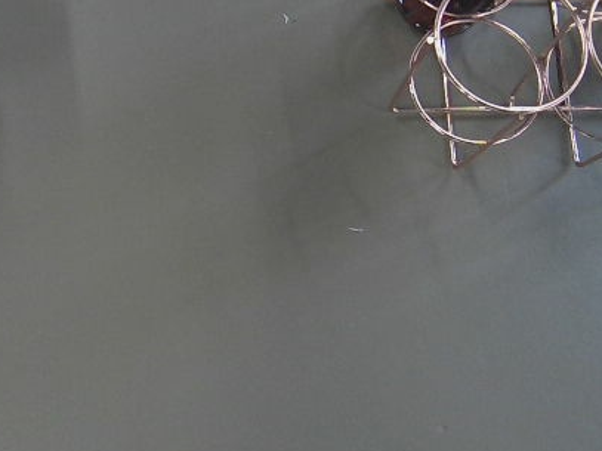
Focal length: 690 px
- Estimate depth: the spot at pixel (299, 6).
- 0.500 metres.
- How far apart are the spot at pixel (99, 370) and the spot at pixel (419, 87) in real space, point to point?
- 0.294 metres.
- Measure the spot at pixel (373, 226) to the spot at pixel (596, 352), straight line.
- 0.169 metres.
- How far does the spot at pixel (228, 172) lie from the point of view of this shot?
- 0.472 metres.
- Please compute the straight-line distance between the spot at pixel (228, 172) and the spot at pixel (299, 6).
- 0.136 metres.
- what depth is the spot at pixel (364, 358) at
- 0.457 metres.
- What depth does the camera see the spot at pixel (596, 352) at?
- 0.472 metres.
